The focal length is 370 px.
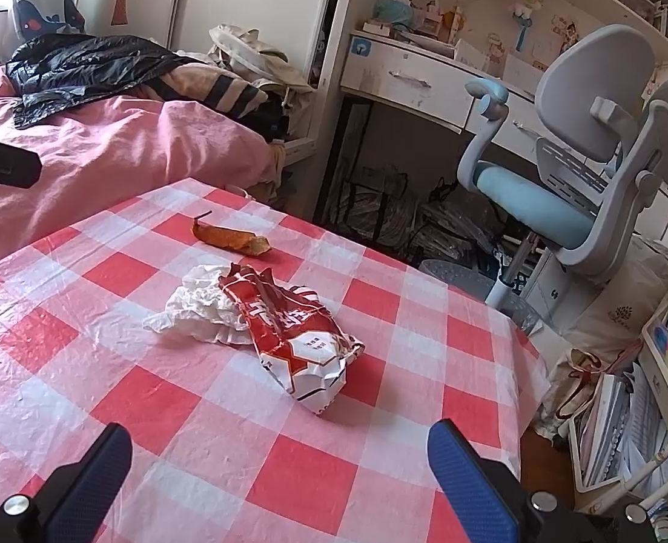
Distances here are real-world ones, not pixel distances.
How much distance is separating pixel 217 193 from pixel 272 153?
11.79 inches

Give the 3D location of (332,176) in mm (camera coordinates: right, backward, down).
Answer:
(0, -1361, -353)

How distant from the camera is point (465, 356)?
344mm

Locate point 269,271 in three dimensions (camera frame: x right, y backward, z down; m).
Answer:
(-0.056, -0.323, -0.001)

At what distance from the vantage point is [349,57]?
1.037 metres

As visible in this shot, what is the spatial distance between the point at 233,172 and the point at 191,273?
0.374 metres

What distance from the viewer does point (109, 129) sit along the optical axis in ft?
1.614

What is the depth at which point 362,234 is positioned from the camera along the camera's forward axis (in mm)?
1480

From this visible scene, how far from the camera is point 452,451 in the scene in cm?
9.6

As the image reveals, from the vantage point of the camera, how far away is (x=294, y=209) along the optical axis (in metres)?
1.252

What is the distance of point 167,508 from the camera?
0.153 metres

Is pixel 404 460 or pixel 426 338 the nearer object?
pixel 404 460

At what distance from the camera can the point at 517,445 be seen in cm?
26.0

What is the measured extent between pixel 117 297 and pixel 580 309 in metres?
0.961

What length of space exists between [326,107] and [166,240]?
867 mm

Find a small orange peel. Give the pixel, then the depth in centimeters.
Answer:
(231, 237), 38.0 centimeters

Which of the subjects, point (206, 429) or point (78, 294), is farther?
point (78, 294)

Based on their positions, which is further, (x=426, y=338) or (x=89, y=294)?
(x=426, y=338)
